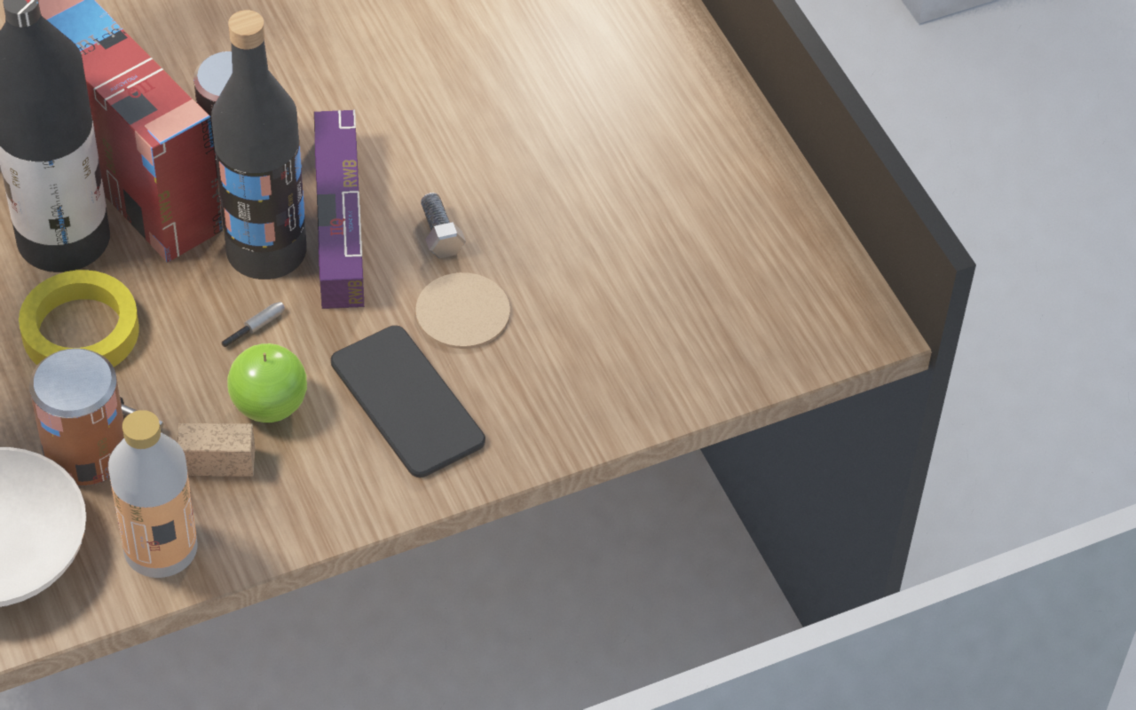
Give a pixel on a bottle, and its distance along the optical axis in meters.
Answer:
(258, 161), 2.402 meters

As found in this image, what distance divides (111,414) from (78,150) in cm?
25.6

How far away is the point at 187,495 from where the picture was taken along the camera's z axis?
2274 mm

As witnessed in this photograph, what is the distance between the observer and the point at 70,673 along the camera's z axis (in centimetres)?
302.5

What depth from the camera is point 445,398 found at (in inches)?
96.25

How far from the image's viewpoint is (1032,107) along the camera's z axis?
359.8 cm

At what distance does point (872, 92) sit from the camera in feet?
11.830

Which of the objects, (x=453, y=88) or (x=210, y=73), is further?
(x=453, y=88)

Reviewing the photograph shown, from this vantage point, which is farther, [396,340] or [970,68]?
[970,68]

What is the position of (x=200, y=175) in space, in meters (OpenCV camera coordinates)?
(-0.338, -0.165, 2.487)

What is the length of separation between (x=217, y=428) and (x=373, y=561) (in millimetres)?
180

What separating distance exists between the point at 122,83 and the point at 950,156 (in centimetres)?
140.8

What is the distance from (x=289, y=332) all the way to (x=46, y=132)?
29.1 centimetres

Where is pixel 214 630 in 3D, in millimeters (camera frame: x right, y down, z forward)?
(-400, 312, 3064)

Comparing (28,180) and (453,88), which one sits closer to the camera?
(28,180)

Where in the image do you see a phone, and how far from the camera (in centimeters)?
[407,401], 244.1 centimeters

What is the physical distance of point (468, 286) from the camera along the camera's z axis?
8.301 feet

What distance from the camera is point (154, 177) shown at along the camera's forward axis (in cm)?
244.6

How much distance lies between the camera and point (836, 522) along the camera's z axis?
2881 millimetres
